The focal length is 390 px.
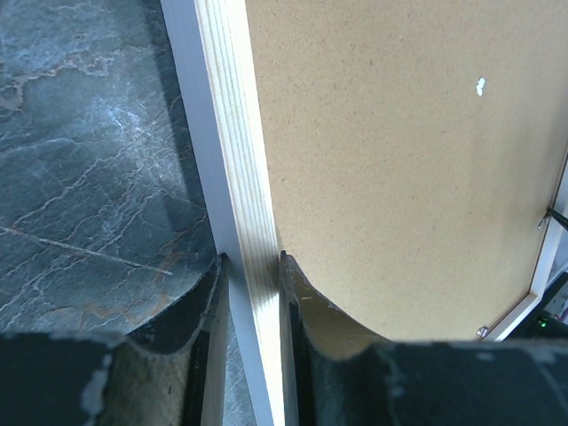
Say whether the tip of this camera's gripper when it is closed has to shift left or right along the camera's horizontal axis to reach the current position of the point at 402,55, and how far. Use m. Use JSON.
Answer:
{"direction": "right", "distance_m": 0.063}

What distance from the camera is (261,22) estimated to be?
124 millimetres

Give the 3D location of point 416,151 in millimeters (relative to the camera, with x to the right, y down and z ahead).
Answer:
(68, -32, 204)

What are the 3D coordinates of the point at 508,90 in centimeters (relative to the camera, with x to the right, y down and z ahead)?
(13.7, -7.5, 24.3)

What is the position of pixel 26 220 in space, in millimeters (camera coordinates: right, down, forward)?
(-72, 2, 102)

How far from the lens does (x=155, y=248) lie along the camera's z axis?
0.131 meters

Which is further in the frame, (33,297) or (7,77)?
(33,297)

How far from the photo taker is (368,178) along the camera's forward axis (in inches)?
7.33

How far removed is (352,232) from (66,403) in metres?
0.172

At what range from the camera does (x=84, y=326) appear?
124 mm

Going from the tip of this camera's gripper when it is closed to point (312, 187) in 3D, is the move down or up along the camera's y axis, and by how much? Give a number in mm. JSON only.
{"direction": "up", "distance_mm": 30}

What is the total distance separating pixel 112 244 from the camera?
121 millimetres

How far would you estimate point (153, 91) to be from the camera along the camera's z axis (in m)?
0.113

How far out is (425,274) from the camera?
0.260m

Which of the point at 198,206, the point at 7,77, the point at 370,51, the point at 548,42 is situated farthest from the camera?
the point at 548,42

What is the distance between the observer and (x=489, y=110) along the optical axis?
9.34 inches

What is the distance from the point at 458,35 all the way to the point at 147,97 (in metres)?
0.157

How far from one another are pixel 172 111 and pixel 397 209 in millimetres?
137

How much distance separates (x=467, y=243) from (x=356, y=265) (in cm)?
12.3

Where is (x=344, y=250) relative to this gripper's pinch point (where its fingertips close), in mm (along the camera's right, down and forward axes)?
(42, 0, 45)

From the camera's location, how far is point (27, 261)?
106 mm

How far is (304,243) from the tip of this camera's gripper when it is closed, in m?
0.032

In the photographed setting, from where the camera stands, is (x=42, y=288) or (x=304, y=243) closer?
(x=42, y=288)

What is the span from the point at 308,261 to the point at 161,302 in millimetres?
69

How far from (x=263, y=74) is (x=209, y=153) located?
0.033m

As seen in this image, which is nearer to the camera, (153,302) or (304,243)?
(153,302)

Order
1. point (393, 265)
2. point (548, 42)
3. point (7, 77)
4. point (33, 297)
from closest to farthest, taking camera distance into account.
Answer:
point (7, 77), point (33, 297), point (393, 265), point (548, 42)
